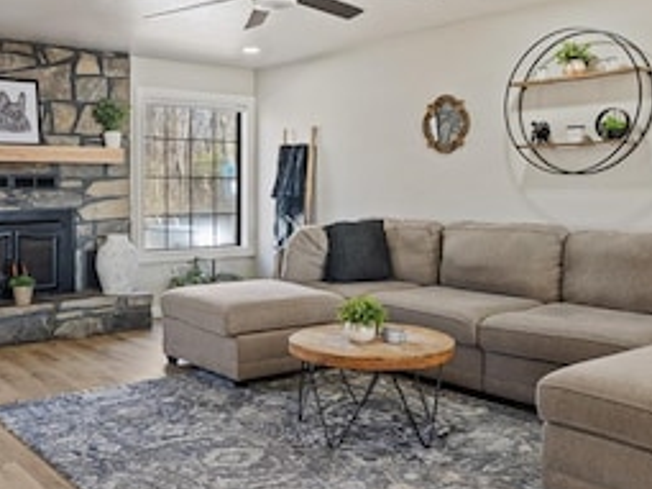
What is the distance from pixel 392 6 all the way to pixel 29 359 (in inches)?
138

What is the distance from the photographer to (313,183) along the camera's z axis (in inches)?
271

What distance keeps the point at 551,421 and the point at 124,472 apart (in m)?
1.76

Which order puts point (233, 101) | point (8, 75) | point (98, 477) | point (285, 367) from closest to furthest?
point (98, 477)
point (285, 367)
point (8, 75)
point (233, 101)

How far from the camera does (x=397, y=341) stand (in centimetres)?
361

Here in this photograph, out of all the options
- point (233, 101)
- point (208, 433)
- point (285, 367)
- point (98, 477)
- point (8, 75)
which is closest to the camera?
point (98, 477)

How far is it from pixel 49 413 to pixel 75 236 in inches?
105

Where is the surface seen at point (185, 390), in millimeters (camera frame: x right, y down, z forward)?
(-848, 859, 4372)

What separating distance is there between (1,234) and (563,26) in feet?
14.8

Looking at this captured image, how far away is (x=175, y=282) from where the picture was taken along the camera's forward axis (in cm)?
692

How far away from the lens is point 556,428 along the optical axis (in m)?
2.91

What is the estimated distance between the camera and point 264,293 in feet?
15.5

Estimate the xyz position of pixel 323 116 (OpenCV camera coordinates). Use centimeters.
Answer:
(-4, -119, 678)

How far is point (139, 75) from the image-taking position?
6.59m

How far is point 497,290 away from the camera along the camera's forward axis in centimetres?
501

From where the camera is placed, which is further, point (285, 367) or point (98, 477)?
point (285, 367)

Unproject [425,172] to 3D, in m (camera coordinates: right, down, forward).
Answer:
(0.77, -0.58, 5.93)

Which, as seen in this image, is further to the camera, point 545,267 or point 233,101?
point 233,101

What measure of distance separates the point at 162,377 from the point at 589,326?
2529 mm

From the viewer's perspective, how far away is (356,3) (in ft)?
16.1

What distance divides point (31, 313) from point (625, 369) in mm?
4341

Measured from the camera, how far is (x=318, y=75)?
22.3ft

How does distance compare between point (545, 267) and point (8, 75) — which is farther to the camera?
point (8, 75)
